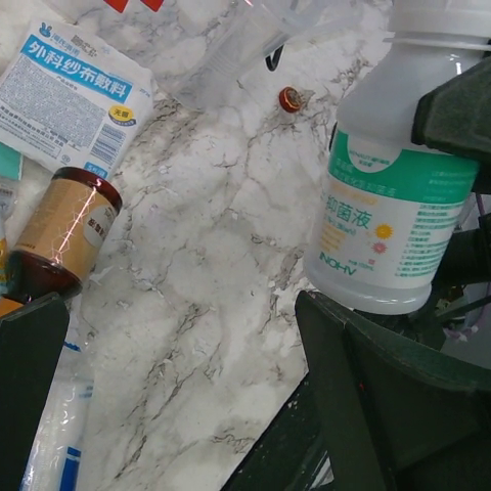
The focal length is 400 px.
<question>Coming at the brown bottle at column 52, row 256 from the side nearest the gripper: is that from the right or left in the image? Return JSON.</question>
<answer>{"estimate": "right"}</answer>
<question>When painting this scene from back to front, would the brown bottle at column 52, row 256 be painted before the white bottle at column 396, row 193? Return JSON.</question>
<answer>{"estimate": "yes"}</answer>
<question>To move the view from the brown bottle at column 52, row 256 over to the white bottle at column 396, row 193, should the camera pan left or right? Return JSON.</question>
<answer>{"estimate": "right"}</answer>
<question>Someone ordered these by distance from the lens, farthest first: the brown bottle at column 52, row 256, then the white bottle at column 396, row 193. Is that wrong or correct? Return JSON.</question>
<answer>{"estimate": "correct"}</answer>
